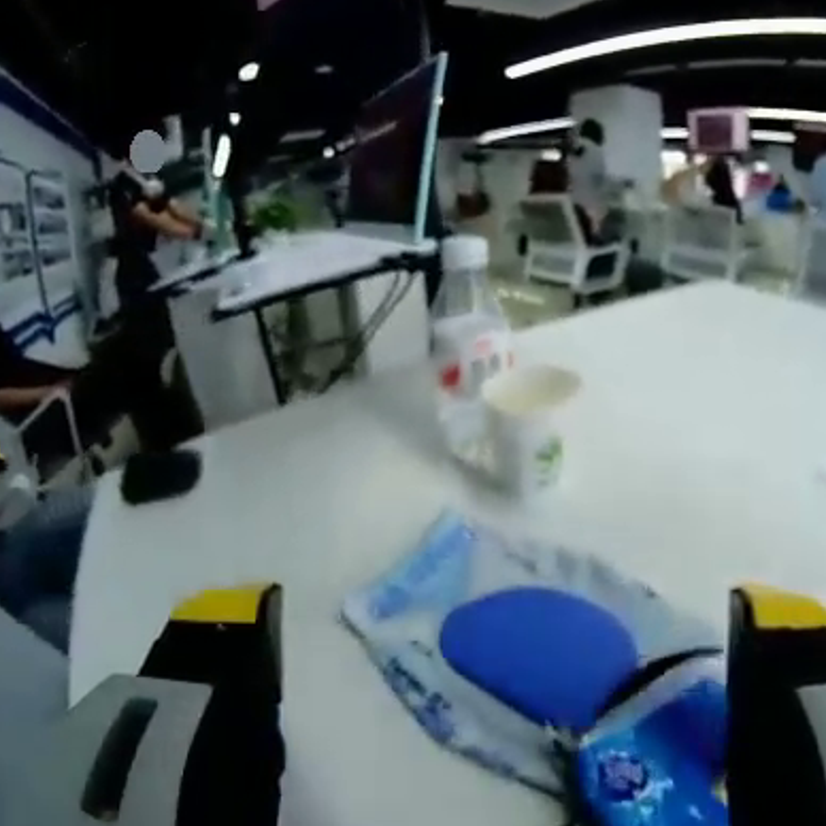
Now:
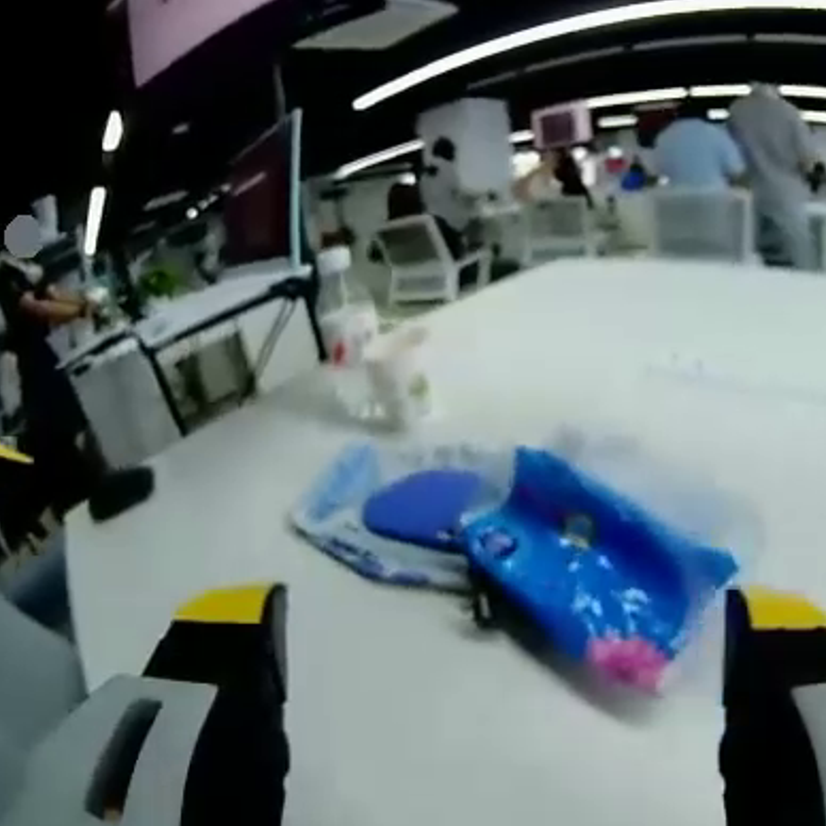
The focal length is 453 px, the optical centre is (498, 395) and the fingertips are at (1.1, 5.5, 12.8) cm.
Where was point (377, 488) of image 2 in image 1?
[468, 598]
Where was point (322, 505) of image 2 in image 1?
[389, 598]
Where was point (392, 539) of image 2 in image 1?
[476, 685]
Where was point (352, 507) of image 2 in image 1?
[428, 616]
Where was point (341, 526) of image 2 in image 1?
[408, 643]
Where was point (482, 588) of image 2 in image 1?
[582, 819]
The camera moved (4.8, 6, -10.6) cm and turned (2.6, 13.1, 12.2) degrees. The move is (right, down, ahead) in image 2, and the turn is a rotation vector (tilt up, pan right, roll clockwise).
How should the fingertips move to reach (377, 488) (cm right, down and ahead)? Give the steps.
In image 1: (468, 598)
Lens distortion: small
Without the rotation = (468, 598) rotated by (-2.6, -13.1, -12.2) degrees = (409, 643)
Parallax in y = 643 - 488 = 155 px
Pixels from centre = 643 - 395 = 248 px
Depth = (focal length * move down - pixels from centre * move ahead) / parallax = (453 * 6 - 248 * (-10.6)) / 155 = (2718 - (-2628.8)) / 155 = 5346.8 / 155 = 34.5 cm
Right of the camera ~ -9.6 cm
Down from the camera ~ 7.4 cm
From the fingertips = (right, down, depth) - fingertips = (-9.6, 7.4, 34.5) - (1.1, 5.5, 12.8) = (-10.7, 1.9, 21.7) cm
Between the fingers? no
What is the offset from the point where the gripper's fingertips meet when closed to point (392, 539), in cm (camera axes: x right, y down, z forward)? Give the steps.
In image 1: (476, 685)
Lens distortion: too large to triangulate
Depth by eye ~ 28.6 cm
Right of the camera ~ -7.1 cm
Down from the camera ~ 9.6 cm
From the fingertips = (right, down, depth) - fingertips = (-7.1, 9.6, 28.6) - (1.1, 5.5, 12.8) = (-8.2, 4.1, 15.8) cm
Between the fingers? no
